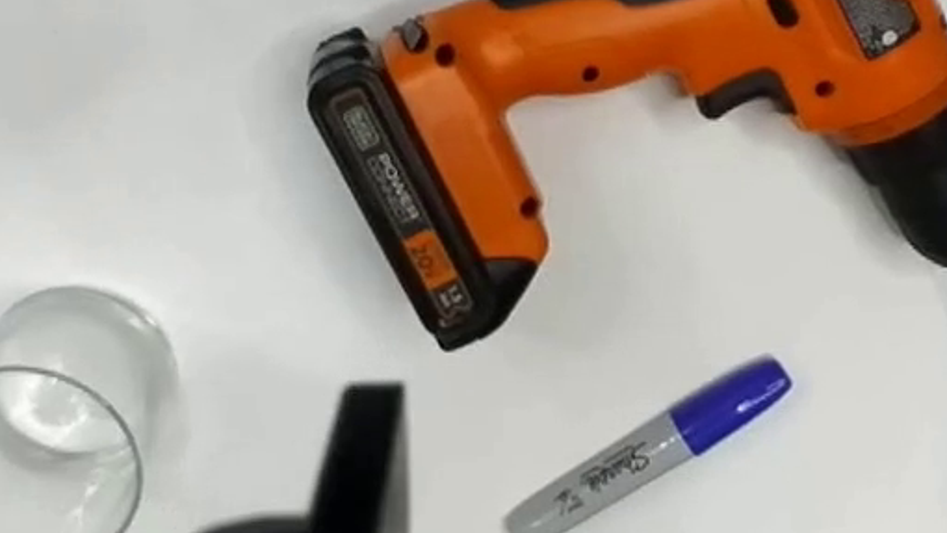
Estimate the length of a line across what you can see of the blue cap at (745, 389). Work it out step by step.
True size ≈ 5.0 cm
Endpoints: (680, 433), (781, 366)
Size in the image = √((781 − 680)² + (433 − 366)²) = 121 px
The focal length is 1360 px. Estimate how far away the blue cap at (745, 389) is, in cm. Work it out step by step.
Distance = focal length × true size ÷ size in the image = 1360 × 5.0 ÷ 121 = 56.2 cm
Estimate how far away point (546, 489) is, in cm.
58.6
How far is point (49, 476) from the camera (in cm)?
52.7
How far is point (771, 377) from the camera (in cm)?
56.2
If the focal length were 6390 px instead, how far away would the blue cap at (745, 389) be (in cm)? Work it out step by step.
Distance = focal length × true size ÷ size in the image = 6390 × 5.0 ÷ 121 = 264.0 cm
